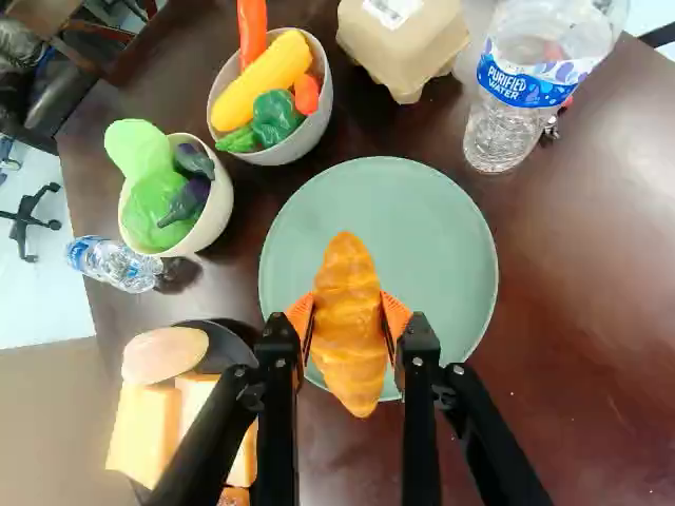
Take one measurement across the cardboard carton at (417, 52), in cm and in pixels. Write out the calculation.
Real span ≈ 12.7 cm
Opposite edges: (345, 52), (458, 52)
Span in pixels = 458 - 345 = 113 px
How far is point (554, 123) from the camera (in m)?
0.24
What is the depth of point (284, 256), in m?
0.30
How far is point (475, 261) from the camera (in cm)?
23.7
